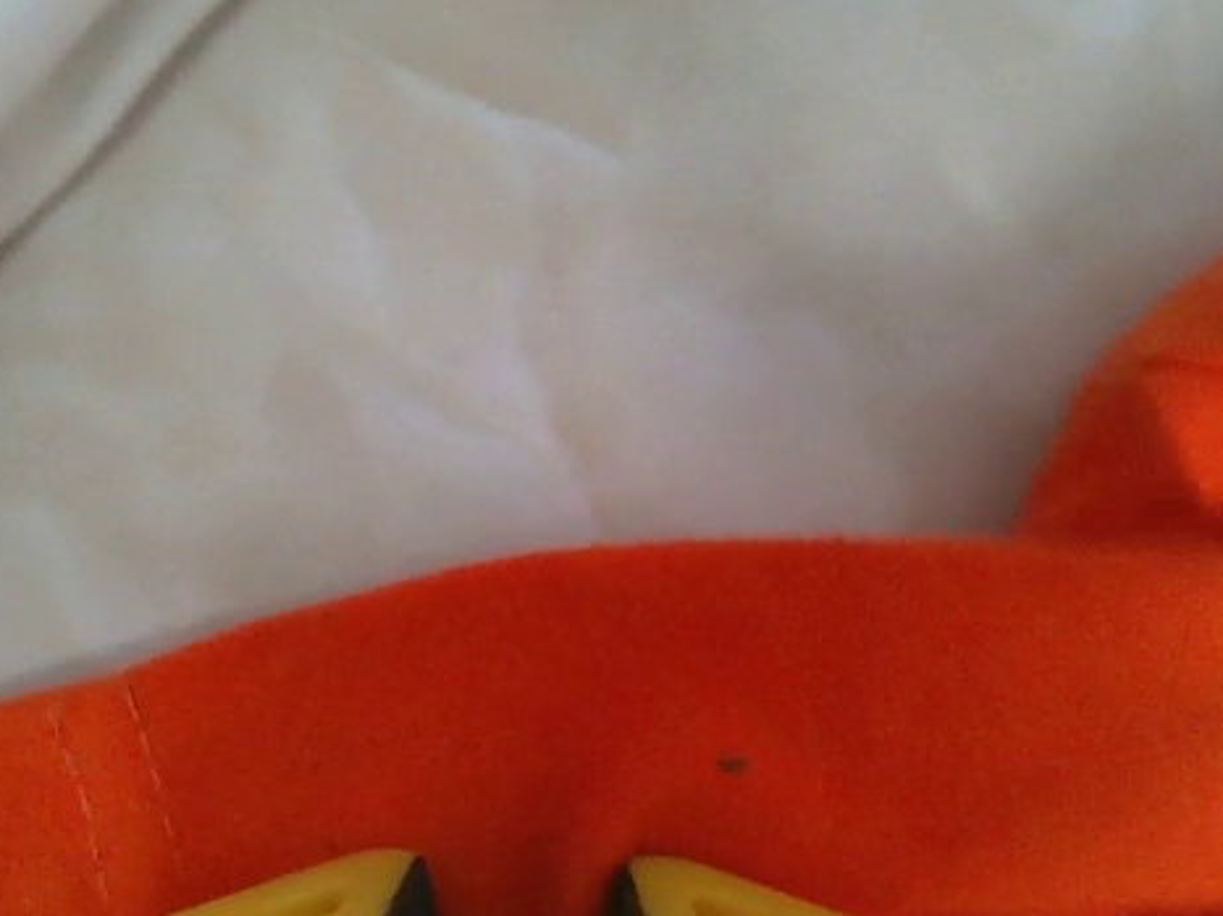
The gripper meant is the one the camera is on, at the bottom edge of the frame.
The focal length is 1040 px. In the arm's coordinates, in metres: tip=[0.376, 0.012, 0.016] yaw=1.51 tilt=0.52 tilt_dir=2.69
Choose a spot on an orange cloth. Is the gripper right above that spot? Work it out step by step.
Orange cloth: at (1061, 751)
Where the gripper would land: (518, 902)
Gap right in the picture: about 0.046 m
Gap up in the picture: about 0.015 m
Picture right, in the arm's axes = (cos(yaw), sin(yaw)) = (cos(1.51), sin(1.51)) = (0.061, 0.998)
Picture up, in the arm's axes = (-sin(yaw), cos(yaw)) = (-0.998, 0.061)
Move = gap right * picture right + gap up * picture up = 0.046 * (0.061, 0.998) + 0.015 * (-0.998, 0.061) = (-0.012, 0.047) m
New position = tip + move = (0.376, 0.012) + (-0.012, 0.047) = (0.364, 0.059) m
Length of the move = sqrt((-0.012)^2 + 0.047^2) = 0.049 m
Lined up (within 0.02 m)? 0.049 >= 0.02, so no
